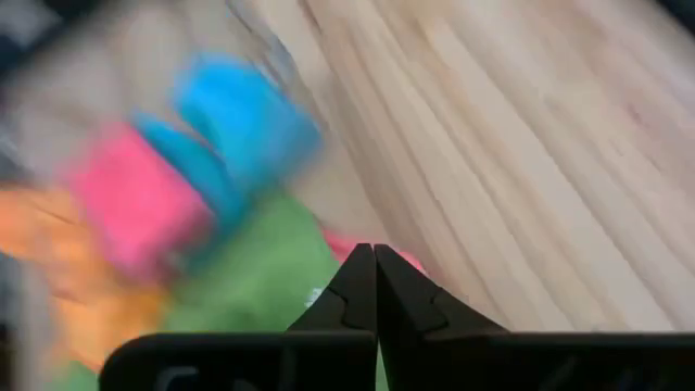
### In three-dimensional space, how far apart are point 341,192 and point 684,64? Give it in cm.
approx. 28 centimetres

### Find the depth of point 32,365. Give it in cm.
approx. 39 centimetres

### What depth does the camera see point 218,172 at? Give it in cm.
approx. 34 centimetres

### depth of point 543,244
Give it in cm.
approx. 26 centimetres

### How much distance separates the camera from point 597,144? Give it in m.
approx. 0.27 metres

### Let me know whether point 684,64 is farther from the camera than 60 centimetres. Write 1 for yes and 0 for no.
0

